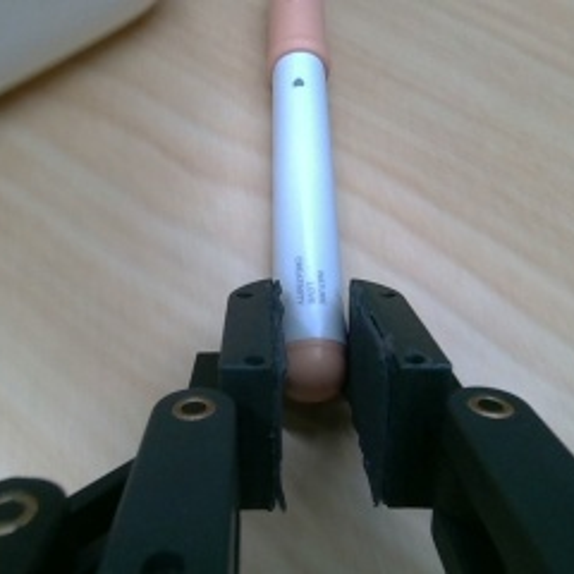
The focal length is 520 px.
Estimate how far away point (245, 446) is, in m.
0.071
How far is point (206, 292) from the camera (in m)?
0.120
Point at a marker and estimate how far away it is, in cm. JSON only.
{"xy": [307, 252], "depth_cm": 9.8}
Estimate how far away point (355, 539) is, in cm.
9.9
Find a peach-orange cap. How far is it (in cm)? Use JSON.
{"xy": [297, 29], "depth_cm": 13.6}
